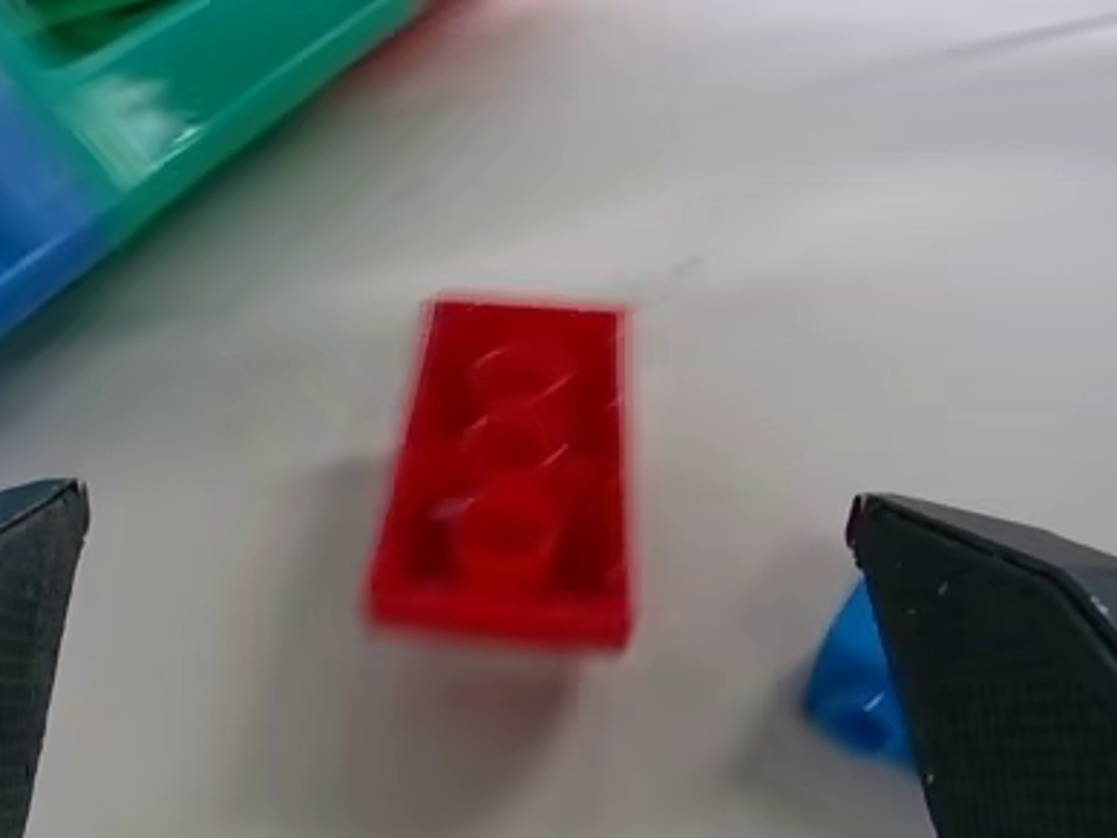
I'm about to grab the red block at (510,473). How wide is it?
30 millimetres
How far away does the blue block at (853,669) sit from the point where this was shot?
135 millimetres
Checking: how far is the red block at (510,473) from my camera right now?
152 millimetres
